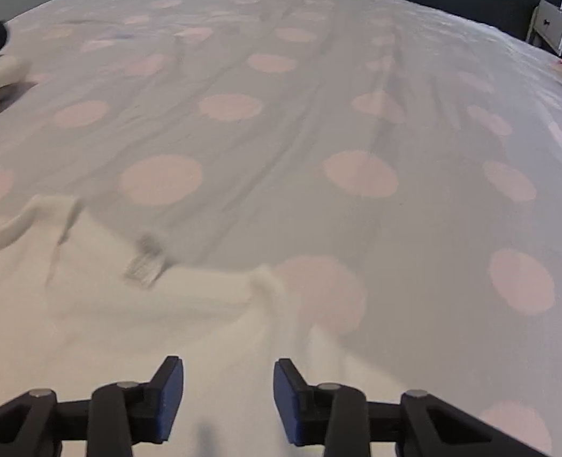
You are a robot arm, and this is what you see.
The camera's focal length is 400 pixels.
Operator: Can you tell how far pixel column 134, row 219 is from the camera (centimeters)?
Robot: 30 centimetres.
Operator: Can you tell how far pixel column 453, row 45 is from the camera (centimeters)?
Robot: 72 centimetres.
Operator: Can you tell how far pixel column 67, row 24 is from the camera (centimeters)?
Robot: 70 centimetres.
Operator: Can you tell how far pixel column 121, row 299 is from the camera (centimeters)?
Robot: 25 centimetres.
